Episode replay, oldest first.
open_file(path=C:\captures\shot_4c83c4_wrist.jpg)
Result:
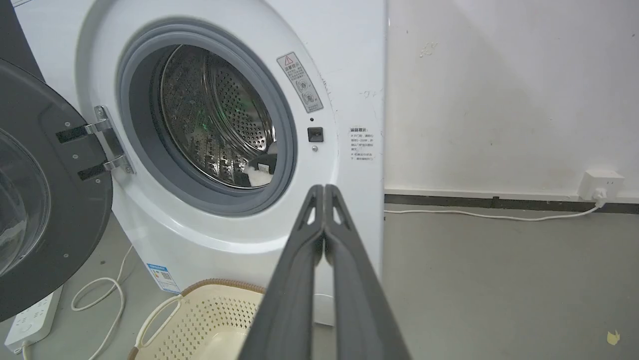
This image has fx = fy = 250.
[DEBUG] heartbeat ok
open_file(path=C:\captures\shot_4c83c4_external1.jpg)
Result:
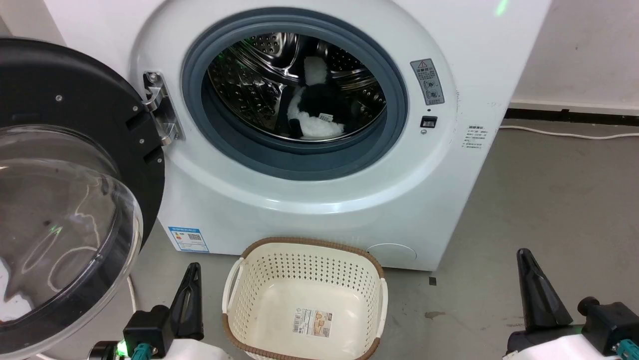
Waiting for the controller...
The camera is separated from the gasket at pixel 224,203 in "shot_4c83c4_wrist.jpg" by 20.2 inches.
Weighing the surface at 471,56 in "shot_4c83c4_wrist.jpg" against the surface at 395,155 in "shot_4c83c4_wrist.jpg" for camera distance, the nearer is the surface at 471,56 in "shot_4c83c4_wrist.jpg".
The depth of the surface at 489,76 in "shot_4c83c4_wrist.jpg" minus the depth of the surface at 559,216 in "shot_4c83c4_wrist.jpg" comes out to -4.5 inches.
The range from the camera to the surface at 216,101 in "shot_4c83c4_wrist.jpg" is 26.0 inches.
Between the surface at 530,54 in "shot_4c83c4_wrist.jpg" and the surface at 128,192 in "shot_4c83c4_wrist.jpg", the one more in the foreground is the surface at 128,192 in "shot_4c83c4_wrist.jpg".
